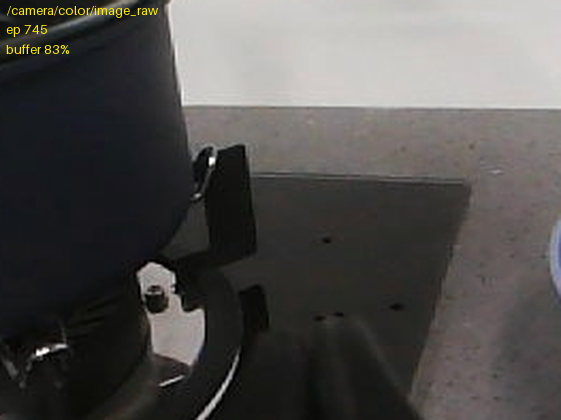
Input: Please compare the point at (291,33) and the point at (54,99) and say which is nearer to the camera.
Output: the point at (54,99)
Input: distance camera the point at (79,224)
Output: 12.1 in
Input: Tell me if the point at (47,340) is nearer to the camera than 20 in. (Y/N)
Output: Y
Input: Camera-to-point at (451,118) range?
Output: 22.9 in
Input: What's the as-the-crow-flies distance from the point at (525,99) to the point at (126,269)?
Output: 12.9 in
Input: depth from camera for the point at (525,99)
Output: 23.0 in
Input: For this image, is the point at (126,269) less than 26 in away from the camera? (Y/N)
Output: Y
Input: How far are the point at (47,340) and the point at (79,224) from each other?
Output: 1.4 in
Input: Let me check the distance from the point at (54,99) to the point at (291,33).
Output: 13.0 in
